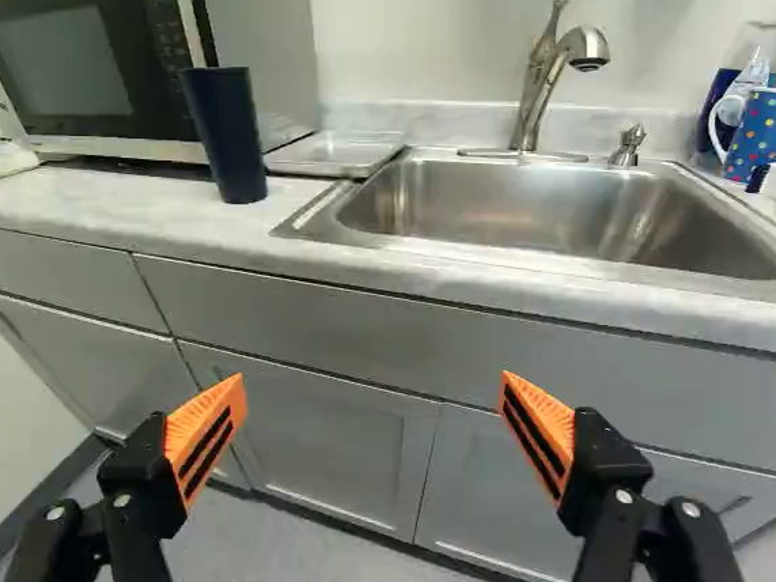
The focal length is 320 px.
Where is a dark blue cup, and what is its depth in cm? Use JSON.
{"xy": [226, 133], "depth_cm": 43.4}
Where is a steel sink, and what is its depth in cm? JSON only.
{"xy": [563, 222], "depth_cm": 68.7}
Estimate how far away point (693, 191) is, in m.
0.525
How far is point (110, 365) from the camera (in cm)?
70.6
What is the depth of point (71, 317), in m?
0.623
